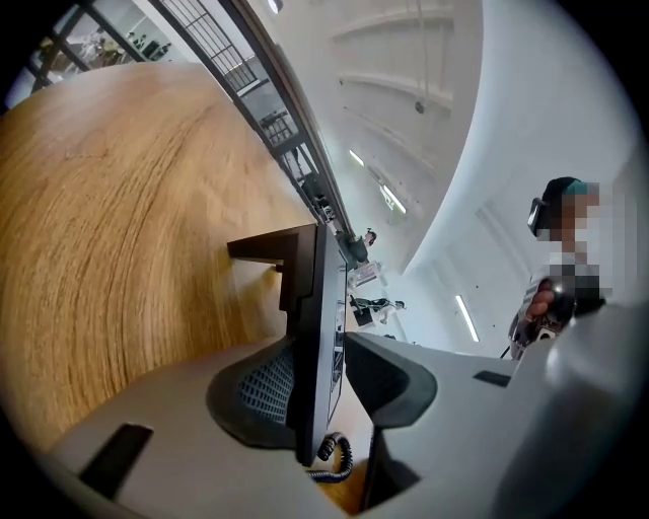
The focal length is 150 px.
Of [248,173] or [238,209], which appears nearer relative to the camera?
[238,209]

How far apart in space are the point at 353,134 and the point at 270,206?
248.76 inches

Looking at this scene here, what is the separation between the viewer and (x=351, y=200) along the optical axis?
5.72 meters

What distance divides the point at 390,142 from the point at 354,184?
7.611ft

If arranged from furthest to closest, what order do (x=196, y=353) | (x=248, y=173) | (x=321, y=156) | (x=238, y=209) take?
(x=321, y=156), (x=248, y=173), (x=238, y=209), (x=196, y=353)

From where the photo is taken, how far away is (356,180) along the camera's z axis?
215.91 inches

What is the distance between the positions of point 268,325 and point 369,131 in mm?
5860

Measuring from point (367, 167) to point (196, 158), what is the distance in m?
6.02

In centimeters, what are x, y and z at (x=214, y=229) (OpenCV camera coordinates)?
(-10.6, -3.0, 13.2)

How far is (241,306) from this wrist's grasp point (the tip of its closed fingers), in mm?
84

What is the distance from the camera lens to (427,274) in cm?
428.3

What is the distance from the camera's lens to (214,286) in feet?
0.36

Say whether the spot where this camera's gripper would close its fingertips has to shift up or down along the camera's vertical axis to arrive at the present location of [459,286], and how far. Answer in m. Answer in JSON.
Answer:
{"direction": "down", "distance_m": 0.672}

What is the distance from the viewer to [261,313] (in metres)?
0.15

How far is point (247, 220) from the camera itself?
0.20 meters

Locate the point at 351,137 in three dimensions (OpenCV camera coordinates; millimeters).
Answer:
(1090, -4574, 4736)

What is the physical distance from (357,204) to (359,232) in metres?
1.20

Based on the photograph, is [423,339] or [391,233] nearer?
[423,339]

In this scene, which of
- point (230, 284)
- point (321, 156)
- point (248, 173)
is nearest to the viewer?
point (230, 284)

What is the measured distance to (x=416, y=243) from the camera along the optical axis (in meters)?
2.63

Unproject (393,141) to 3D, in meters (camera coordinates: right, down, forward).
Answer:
(1.945, -3.220, 3.299)

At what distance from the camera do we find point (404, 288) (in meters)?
4.44

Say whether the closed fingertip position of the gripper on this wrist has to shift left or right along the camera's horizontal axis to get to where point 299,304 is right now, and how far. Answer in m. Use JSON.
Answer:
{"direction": "left", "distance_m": 0.024}

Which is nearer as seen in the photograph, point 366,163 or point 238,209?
point 238,209

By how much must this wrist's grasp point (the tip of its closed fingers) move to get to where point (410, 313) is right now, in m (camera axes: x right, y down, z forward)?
(2.658, 1.574, 4.007)

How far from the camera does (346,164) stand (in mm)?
5495

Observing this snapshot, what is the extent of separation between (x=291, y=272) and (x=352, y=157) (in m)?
6.63
